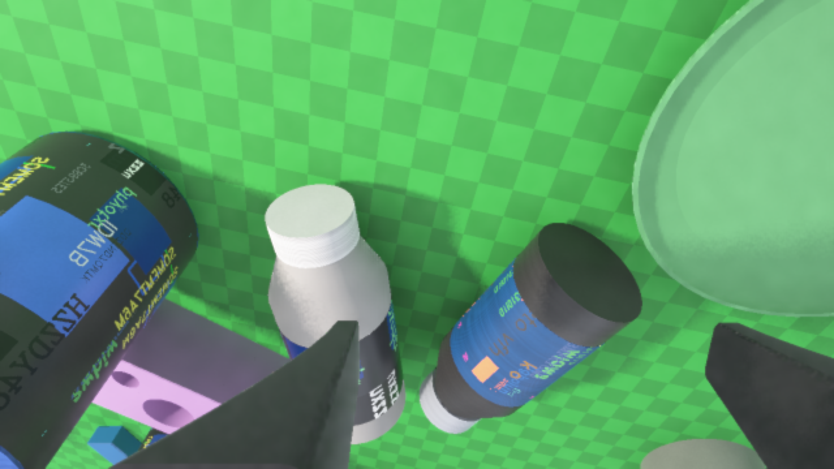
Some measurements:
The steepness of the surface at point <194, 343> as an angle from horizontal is 90 deg.
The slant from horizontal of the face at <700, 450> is 90 deg.
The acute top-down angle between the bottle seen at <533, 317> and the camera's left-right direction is 64 deg.
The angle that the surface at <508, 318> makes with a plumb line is 38 deg.
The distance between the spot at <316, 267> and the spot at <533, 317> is 7 cm.
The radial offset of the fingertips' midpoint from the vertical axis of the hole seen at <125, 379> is 20 cm.
